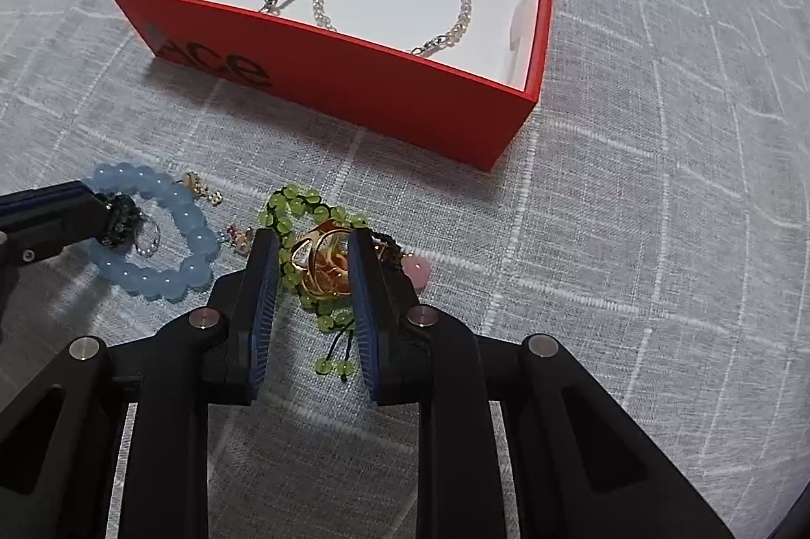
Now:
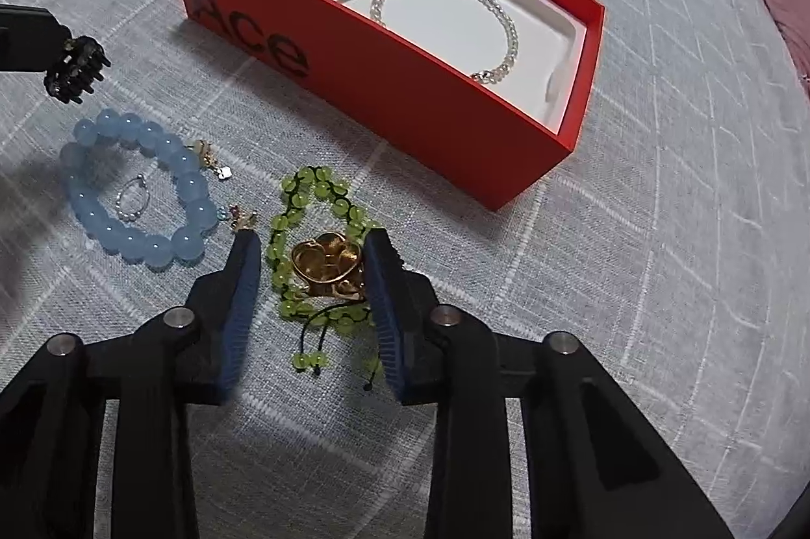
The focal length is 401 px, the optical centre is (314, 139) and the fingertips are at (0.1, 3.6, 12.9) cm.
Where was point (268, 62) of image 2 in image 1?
[235, 80]
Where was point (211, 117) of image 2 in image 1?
[194, 147]
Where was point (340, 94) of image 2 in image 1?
[306, 95]
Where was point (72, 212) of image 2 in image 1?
[94, 265]
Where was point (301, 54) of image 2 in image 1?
[260, 68]
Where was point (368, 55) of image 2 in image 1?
[319, 57]
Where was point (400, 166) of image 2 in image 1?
[381, 149]
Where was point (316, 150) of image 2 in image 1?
[295, 155]
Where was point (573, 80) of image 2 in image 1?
[535, 21]
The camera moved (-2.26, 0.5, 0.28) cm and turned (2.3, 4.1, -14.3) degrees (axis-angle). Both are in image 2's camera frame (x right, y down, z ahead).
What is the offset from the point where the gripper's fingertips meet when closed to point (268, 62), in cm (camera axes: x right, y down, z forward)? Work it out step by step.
Same point in image 1: (235, 80)
Lens distortion: small
Without the rotation = (235, 80) rotated by (-2.3, -4.1, 14.3) degrees = (221, 74)
Disparity in x = 221 - 268 = -47 px
Pixels from centre = 221 - 314 = -93 px
Depth = (focal length × move right - pixels from centre × move ahead) / disparity = (401 × (-2.26) - (-93) × 0.28) / (-47) = (-906.26 - (-26.04)) / (-47) = -880.22 / (-47) = 18.7 cm
Right of the camera = (x - centre x) × depth / focal length = (268 - 314) × 18.7 / 401 = -2.1 cm
Down from the camera = (y - centre y) × depth / focal length = (62 - 139) × 18.7 / 401 = -3.6 cm
Offset = (right, down, depth) - fingertips = (-2.1, -3.6, 18.7) - (0.1, 3.6, 12.9) = (-2.2, -7.2, 5.8) cm
Is that point where the fingertips would close? no
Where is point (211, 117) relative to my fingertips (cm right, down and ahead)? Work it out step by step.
Same point in image 1: (194, 147)
Lens distortion: small
Without the rotation = (194, 147) rotated by (-2.3, -4.1, 14.3) degrees = (162, 129)
Disparity in x = 162 - 211 = -49 px
Pixels from centre = 162 - 314 = -152 px
Depth = (focal length × move right - pixels from centre × move ahead) / disparity = (401 × (-2.26) - (-152) × 0.28) / (-49) = (-906.26 - (-42.56)) / (-49) = -863.7 / (-49) = 17.6 cm
Right of the camera ≈ -4.7 cm
Down from the camera ≈ -1.0 cm
Offset = (right, down, depth) - fingertips = (-4.7, -1.0, 17.6) - (0.1, 3.6, 12.9) = (-4.8, -4.6, 4.7) cm
Is that point where the fingertips would close? no
